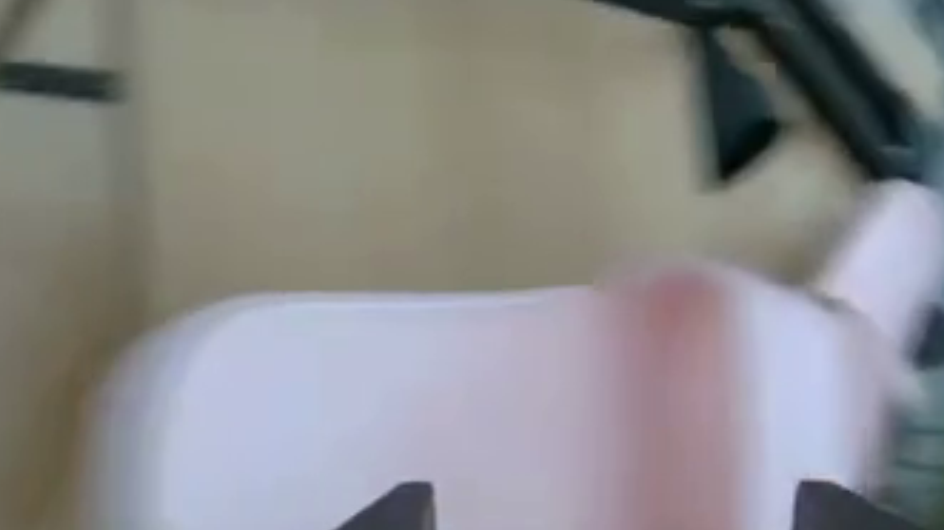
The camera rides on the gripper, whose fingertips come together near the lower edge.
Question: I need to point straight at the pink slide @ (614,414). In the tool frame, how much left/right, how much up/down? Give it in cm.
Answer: Right by 0.8cm and down by 3.8cm.

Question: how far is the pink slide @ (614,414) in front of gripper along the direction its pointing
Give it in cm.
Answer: Approximately 11.3cm.

